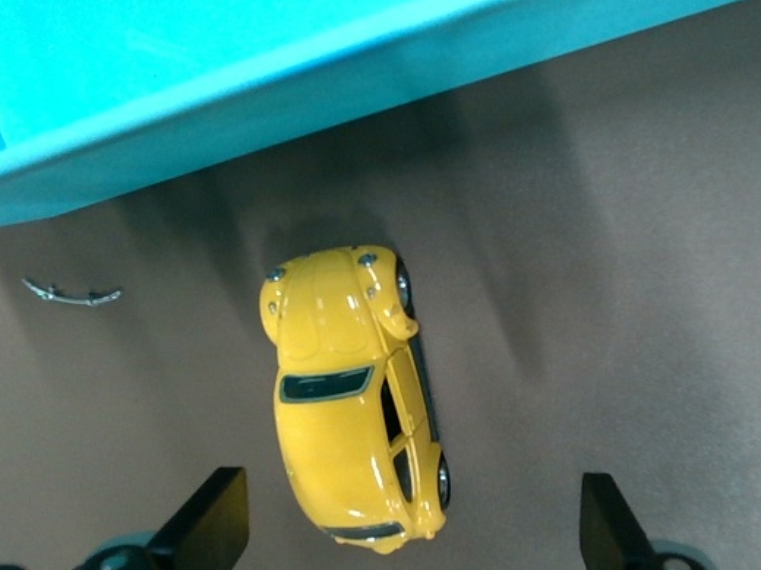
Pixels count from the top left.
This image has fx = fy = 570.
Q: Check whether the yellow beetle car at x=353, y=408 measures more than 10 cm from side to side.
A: no
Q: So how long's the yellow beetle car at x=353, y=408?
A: 10.3 cm
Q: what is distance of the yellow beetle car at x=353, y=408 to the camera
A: 16.6 cm
